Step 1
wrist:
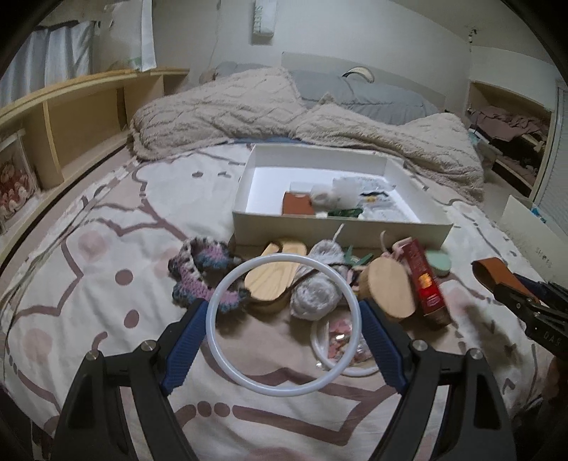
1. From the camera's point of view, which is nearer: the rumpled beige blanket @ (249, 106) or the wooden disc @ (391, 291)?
Should be the wooden disc.
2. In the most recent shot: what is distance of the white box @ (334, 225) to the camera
Approximately 24.3 centimetres.
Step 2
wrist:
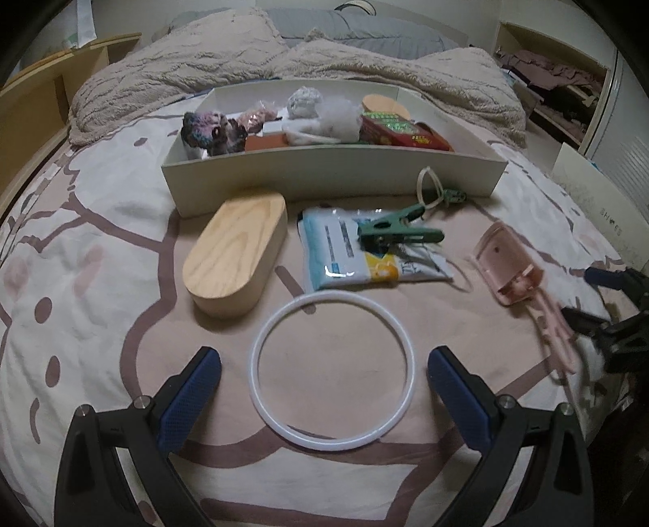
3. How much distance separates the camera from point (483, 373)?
Somewhere near 11.0 centimetres.
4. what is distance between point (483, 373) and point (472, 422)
It's about 6.0 centimetres.
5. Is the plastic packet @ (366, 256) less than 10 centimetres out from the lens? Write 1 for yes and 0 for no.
0
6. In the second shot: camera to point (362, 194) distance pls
It's 18.9 centimetres away.
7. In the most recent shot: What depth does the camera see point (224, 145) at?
Point (224, 145) sits about 16.4 centimetres away.
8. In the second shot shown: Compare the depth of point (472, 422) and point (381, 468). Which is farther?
Point (381, 468) is the farther one.
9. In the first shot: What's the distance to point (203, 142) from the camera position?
Looks like 54.3 centimetres.
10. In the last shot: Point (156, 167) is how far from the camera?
The camera is 21.1 centimetres from point (156, 167).
